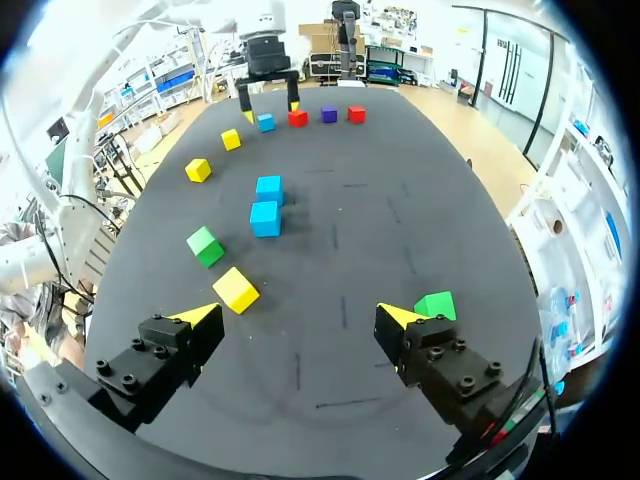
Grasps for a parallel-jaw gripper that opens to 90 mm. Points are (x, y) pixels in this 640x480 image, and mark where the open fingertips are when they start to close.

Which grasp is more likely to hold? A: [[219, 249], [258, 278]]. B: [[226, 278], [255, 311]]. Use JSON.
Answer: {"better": "B", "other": "slips"}

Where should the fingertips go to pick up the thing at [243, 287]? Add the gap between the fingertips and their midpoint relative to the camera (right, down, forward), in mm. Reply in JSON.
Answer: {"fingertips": [[227, 269], [264, 315]], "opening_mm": 70, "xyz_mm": [-64, 60, 205]}

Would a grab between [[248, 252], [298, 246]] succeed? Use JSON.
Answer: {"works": false, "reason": "misses"}

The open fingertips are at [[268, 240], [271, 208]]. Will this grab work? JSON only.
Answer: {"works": true}

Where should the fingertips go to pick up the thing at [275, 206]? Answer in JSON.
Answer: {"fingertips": [[248, 225], [289, 222]]}

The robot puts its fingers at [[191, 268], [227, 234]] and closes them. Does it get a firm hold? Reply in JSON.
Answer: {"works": true}

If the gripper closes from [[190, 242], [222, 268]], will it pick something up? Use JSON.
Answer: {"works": true}

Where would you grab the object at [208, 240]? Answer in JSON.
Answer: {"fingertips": [[193, 263], [225, 237]]}

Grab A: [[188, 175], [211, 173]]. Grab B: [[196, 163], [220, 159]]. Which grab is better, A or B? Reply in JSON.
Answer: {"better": "A", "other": "misses"}

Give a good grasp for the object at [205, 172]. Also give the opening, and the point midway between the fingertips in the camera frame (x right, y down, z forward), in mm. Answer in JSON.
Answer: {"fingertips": [[187, 183], [212, 164]], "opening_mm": 58, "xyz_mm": [-189, -105, 334]}

